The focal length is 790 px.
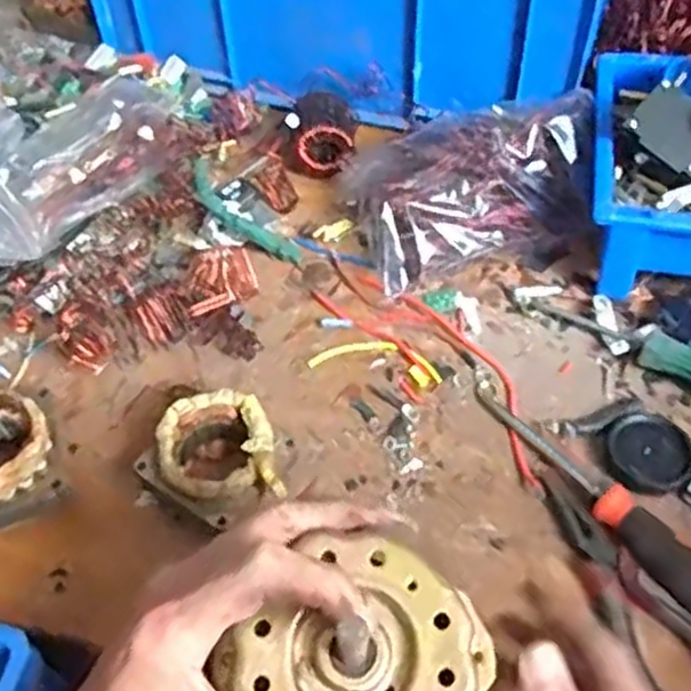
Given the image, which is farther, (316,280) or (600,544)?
(316,280)

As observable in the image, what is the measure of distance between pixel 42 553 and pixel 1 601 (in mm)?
35

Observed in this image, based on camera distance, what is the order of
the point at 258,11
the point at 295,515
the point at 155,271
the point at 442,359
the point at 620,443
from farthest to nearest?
the point at 258,11, the point at 155,271, the point at 442,359, the point at 620,443, the point at 295,515

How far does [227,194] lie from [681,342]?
37.7cm

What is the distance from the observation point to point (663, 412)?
53.5 cm

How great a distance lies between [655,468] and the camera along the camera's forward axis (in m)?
0.504

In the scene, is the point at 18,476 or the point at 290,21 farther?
the point at 290,21

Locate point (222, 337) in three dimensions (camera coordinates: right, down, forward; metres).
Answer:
(-0.090, -0.006, 0.577)

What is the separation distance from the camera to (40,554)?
0.490 meters

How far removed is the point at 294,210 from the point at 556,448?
0.298 m

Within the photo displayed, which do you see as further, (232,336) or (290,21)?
(290,21)

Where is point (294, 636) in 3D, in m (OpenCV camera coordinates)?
(-0.019, 0.106, 0.293)

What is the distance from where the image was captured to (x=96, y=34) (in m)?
0.789

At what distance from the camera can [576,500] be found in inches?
19.31

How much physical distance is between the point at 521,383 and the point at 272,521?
11.49 inches

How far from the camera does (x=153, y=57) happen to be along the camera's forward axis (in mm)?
751

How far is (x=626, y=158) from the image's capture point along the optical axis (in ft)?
1.916

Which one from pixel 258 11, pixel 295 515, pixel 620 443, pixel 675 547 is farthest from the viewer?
pixel 258 11

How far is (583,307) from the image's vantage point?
1.947 ft

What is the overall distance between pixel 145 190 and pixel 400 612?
474mm

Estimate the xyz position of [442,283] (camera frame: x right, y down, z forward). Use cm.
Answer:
(7.6, -4.9, 61.1)

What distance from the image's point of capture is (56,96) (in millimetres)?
765

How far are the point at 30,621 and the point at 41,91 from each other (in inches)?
20.84
